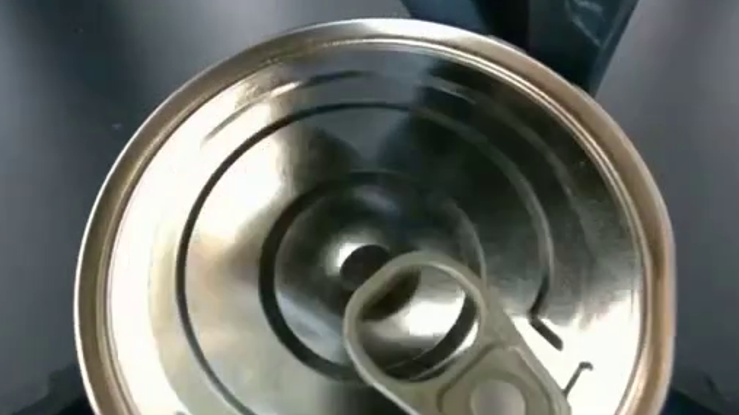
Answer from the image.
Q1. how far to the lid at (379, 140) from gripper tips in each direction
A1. 0.1 cm to the right, 4.5 cm up and 0.4 cm back

